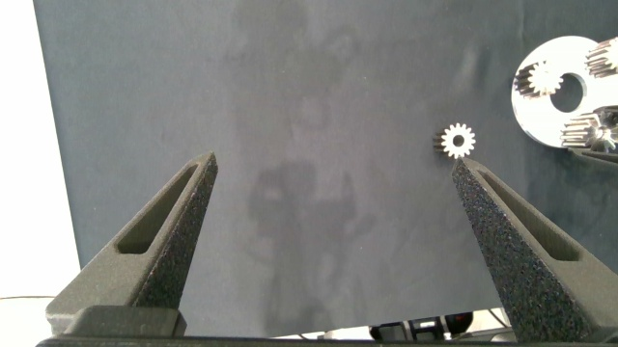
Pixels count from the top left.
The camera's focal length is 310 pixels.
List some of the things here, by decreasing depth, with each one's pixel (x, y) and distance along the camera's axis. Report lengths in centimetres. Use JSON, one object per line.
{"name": "round silver metal plate", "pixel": [538, 117], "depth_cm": 40.2}
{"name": "small metal gear", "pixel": [457, 141], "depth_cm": 38.8}
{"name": "small metal gear", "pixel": [538, 79], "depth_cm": 37.9}
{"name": "small metal gear", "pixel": [597, 130], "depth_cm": 37.4}
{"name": "black plastic part", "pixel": [549, 287], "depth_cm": 7.4}

